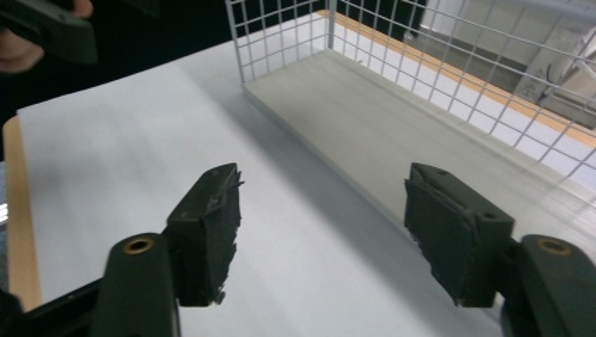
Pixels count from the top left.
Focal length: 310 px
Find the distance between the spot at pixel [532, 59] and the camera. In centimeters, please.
136.6 centimeters
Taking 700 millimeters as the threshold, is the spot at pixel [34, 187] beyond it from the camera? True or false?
false
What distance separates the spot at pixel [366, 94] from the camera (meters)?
0.374 meters
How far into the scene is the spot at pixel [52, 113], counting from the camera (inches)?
16.0 inches
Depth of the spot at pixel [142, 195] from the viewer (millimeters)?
305 millimeters
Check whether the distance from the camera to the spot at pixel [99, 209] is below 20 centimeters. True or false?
false
